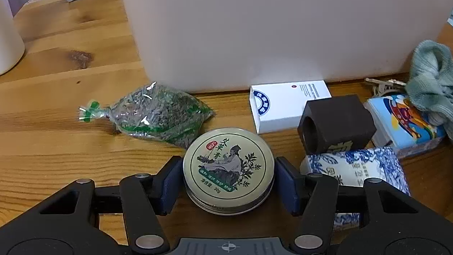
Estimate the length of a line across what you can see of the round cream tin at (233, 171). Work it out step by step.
True span ≈ 4.5 cm
Opposite edges: (183, 171), (273, 171)
Span in the image = 273 - 183 = 90 px
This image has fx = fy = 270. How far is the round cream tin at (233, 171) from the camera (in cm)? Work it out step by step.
Depth = focal length × true span / span in the image = 270 × 4.5 / 90 = 13.5 cm
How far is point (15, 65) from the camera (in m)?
0.24
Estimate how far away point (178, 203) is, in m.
0.15
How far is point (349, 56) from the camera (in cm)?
18.4
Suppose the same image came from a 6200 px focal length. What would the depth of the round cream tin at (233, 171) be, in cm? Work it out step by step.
Depth = focal length × true span / span in the image = 6200 × 4.5 / 90 = 310.0 cm
